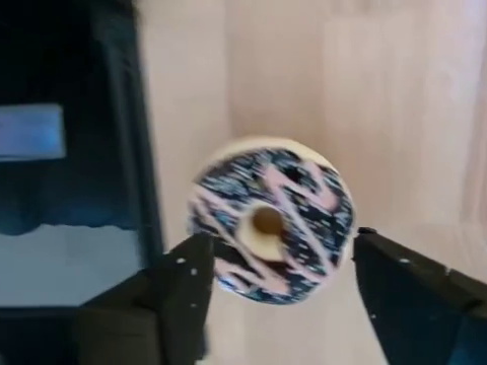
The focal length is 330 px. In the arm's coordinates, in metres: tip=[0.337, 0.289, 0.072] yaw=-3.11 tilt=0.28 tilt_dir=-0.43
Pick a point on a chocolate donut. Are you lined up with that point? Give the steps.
Chocolate donut: pixel (267, 173)
Where the gripper would land: (297, 205)
Gap right in the image ≈ -0.014 m
Gap up in the image ≈ 0.013 m
Image right, in the arm's axes = (cos(yaw), sin(yaw)) = (cos(-3.11), sin(-3.11)) = (-1.000, -0.032)
Image up, in the arm's axes = (-sin(yaw), cos(yaw)) = (0.032, -1.000)
Move = gap right · image right + gap up · image up = -0.014 · (-1.000, -0.032) + 0.013 · (0.032, -1.000) = (0.014, -0.013) m
Target = tip + move = (0.337, 0.289) + (0.014, -0.013) = (0.351, 0.276) m
Distance to move = √(0.014² + (-0.013)²) = 0.019 m
Lined up (within 0.02 m)? 0.019 < 0.02, so yes
